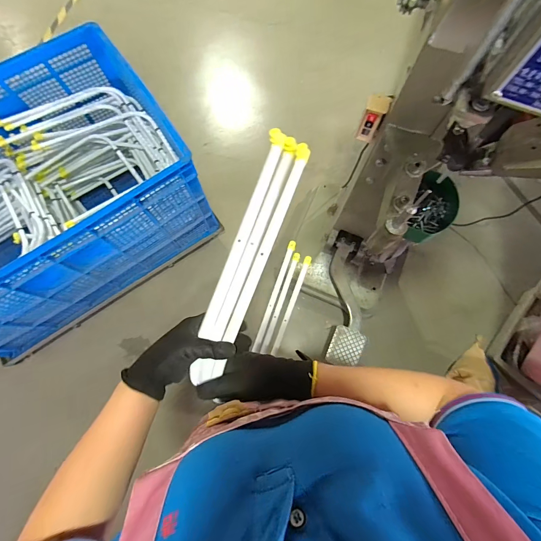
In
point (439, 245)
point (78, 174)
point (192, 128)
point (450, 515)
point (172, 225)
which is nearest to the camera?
point (450, 515)

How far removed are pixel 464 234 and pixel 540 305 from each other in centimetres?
46.7

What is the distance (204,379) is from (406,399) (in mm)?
262

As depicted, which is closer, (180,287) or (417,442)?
(417,442)

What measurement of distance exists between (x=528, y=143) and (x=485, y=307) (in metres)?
1.56

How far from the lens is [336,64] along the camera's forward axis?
2450 millimetres

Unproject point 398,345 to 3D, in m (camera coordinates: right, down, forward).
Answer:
(0.627, 0.367, 1.530)

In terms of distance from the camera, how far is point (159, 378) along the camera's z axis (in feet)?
1.34

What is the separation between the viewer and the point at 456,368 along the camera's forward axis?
1449 mm

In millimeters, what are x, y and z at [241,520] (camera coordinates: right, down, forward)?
(-17, 151, 191)

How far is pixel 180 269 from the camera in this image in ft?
5.00

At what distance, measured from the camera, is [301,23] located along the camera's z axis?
217.6 centimetres

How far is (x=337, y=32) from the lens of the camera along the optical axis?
226.5cm

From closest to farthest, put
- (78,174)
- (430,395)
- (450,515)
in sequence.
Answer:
1. (450,515)
2. (430,395)
3. (78,174)

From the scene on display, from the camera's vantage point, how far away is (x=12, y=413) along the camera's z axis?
1669mm

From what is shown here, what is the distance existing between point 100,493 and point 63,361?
147.5cm

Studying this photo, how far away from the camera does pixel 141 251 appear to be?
1.24m

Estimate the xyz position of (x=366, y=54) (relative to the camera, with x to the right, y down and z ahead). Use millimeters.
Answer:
(740, -1668, 2362)

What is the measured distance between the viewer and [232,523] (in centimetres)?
19.0

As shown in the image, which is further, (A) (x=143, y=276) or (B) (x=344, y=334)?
(A) (x=143, y=276)

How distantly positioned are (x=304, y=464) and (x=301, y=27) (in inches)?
107.82

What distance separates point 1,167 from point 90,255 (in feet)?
2.09

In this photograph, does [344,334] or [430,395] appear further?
[344,334]
